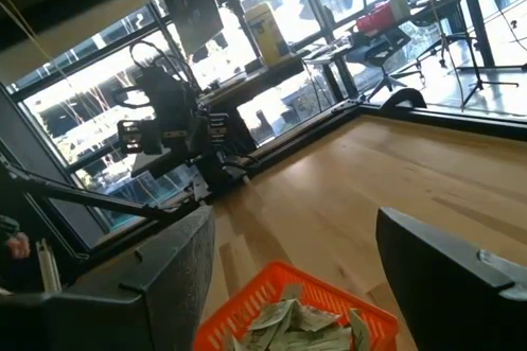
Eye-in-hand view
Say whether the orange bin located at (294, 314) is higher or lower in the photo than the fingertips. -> In the photo, the orange bin located at (294, 314) appears lower than the fingertips.
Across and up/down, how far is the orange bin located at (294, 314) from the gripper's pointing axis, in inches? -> Go 0.5 inches right and 6.3 inches down.
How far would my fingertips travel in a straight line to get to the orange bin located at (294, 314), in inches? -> 8.0 inches from the fingertips.
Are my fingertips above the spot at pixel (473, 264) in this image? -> Yes.
